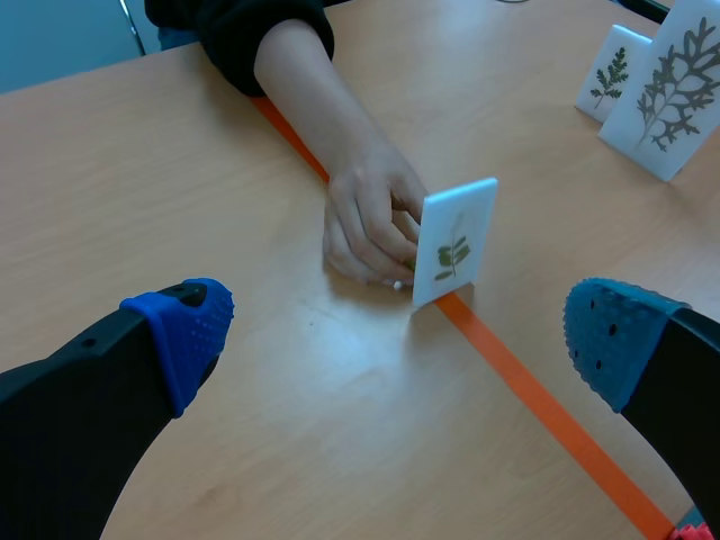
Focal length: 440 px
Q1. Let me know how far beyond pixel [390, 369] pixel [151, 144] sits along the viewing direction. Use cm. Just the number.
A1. 13.3

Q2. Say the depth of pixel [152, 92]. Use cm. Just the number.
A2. 50.0

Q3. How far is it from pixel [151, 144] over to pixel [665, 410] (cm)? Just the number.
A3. 48.5

